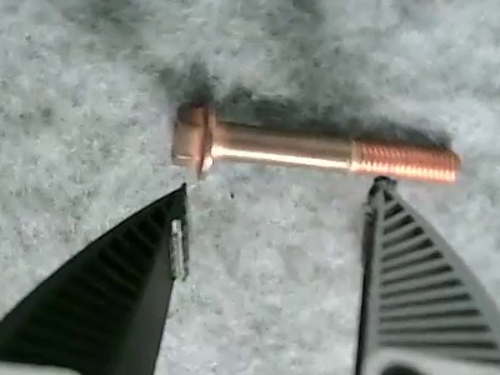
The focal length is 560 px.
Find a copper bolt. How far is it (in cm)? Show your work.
Location: (306, 153)
Edge pixels: (173, 136), (445, 183)
Span in pixels = sqrt((445 - 173)^2 + (183 - 136)^2) = 276 px
Actual span: about 7.9 cm
Depth = focal length * actual span / span in pixels = 560 * 7.9 / 276 = 16.0 cm
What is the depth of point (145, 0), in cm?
15.0
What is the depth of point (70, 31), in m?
0.15
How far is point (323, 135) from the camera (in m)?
0.16
